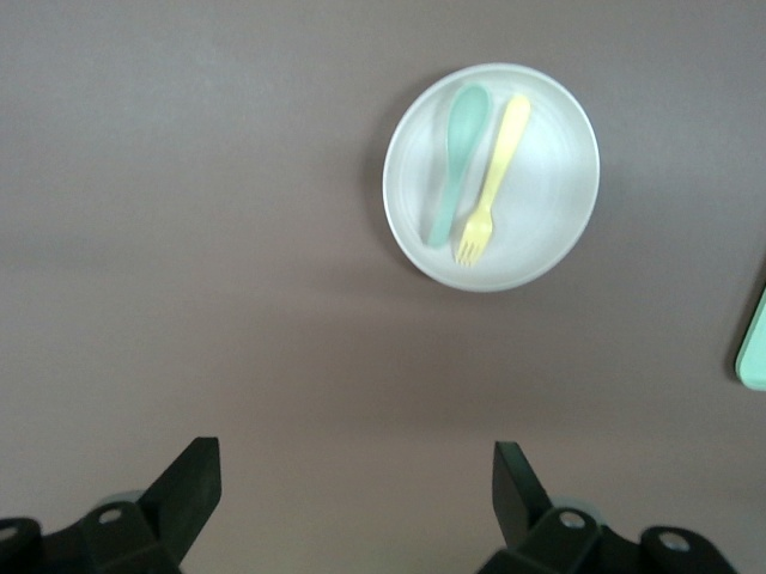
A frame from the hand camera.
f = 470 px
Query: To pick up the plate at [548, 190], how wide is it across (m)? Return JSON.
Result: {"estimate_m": 0.202}
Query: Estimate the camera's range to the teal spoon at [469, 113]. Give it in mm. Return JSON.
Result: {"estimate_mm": 403}
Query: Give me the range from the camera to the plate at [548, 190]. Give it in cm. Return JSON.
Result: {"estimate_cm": 44.7}
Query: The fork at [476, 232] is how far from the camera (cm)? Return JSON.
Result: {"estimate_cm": 44.5}
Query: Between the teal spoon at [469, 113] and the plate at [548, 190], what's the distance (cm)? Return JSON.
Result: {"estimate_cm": 11.1}
